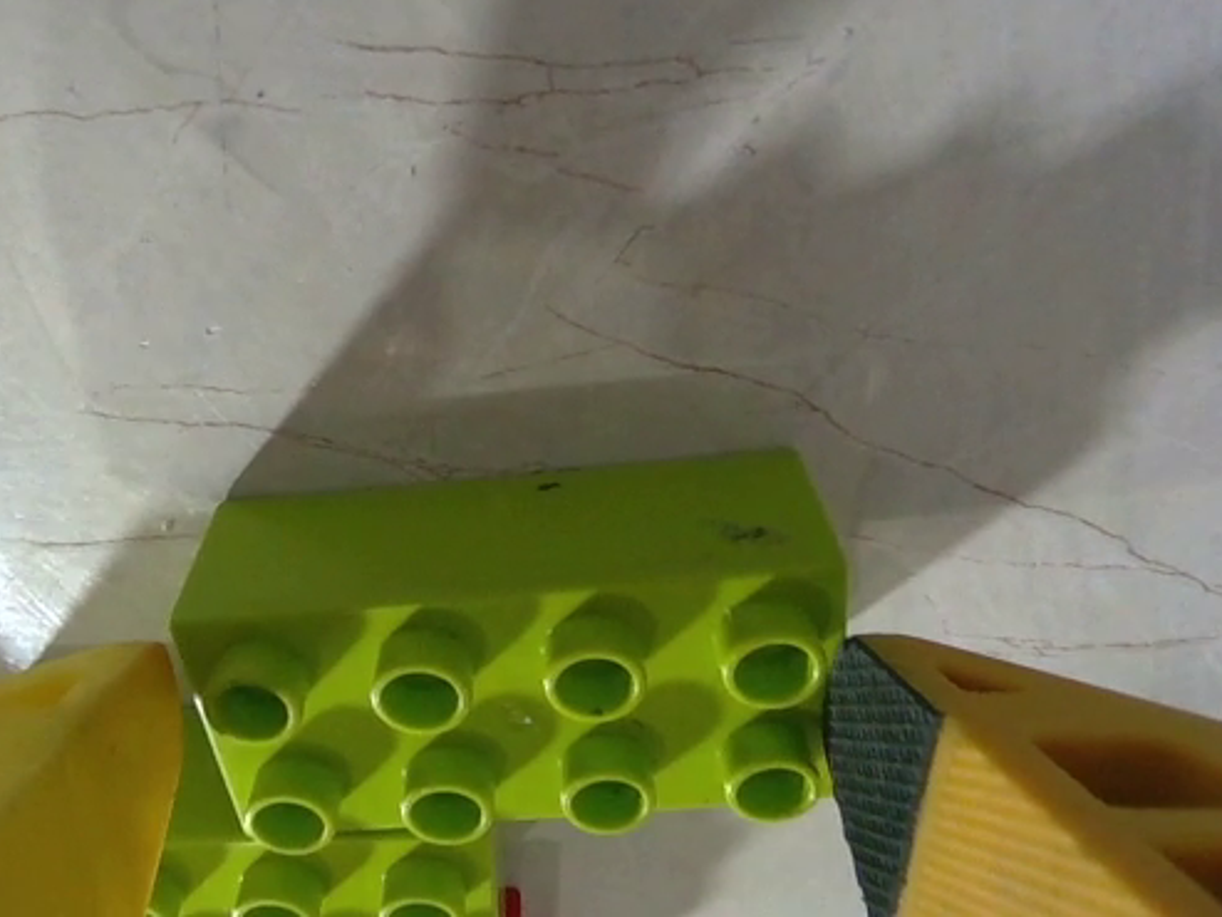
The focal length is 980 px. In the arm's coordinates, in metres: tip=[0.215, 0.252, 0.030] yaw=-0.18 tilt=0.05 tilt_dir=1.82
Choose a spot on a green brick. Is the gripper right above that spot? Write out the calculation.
Green brick: at (526, 633)
Where the gripper would land: (504, 686)
Error right in the picture ≈ 0.002 m
Error up in the picture ≈ 0.007 m
Picture right, in the arm's axes = (cos(yaw), sin(yaw)) = (cos(-0.18), sin(-0.18)) = (0.984, -0.179)
Picture up, in the arm's axes = (-sin(yaw), cos(yaw)) = (0.179, 0.984)
Move = error right * picture right + error up * picture up = 0.002 * (0.984, -0.179) + 0.007 * (0.179, 0.984) = (0.003, 0.007) m
Target = tip + move = (0.215, 0.252) + (0.003, 0.007) = (0.218, 0.259) m
Length of the move = sqrt(0.003^2 + 0.007^2) = 0.008 m
Lined up (within 0.02 m)? 0.008 < 0.02, so yes
